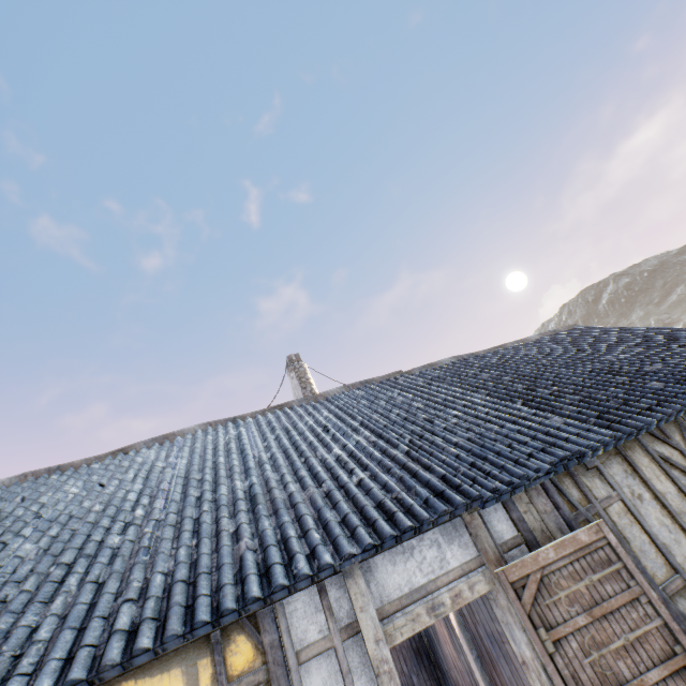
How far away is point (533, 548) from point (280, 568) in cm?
263

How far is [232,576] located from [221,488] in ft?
4.92

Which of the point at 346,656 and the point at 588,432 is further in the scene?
the point at 588,432

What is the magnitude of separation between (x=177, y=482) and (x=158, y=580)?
5.89ft

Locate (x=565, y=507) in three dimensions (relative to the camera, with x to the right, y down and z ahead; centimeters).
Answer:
(250, 185, 386)

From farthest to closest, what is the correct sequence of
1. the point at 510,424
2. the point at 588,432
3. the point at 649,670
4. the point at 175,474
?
the point at 175,474, the point at 510,424, the point at 588,432, the point at 649,670

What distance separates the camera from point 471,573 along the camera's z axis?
3361 millimetres

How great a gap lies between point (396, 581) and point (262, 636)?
1.25 meters

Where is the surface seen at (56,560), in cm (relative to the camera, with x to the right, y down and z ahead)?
(-286, 217, 342)

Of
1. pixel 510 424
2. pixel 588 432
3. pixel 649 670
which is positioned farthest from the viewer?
pixel 510 424

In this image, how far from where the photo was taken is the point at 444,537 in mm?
3518

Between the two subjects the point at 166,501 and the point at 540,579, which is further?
the point at 166,501

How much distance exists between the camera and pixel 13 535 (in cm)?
405

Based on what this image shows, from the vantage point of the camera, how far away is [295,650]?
9.32ft

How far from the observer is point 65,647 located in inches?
93.3

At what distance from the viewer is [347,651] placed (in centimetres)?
289

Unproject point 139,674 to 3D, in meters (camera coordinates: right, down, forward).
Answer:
(-1.55, 2.54, 2.62)

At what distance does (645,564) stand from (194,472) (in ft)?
17.8

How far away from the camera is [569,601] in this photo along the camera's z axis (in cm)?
313

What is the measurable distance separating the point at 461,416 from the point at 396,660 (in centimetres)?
572

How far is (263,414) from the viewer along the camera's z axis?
6.95 m

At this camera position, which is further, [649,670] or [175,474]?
[175,474]

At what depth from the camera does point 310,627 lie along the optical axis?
9.64 ft
